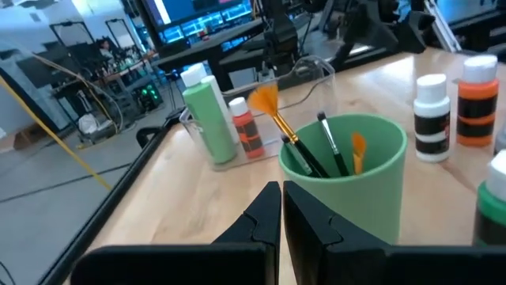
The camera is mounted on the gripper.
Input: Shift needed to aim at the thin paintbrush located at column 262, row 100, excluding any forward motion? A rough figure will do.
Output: 0 centimetres to the left and 2 centimetres up
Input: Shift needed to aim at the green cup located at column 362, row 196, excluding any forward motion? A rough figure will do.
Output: 5 centimetres to the right and 3 centimetres down
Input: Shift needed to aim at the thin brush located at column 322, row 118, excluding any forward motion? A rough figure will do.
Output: 5 centimetres to the right and 0 centimetres up
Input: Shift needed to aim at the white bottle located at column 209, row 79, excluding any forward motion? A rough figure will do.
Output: 9 centimetres to the left and 1 centimetre up
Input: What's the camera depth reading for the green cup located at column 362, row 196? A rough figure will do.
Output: 15 centimetres
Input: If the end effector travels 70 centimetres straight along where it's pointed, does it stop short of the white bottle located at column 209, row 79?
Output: No
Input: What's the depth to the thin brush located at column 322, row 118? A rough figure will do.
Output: 21 centimetres
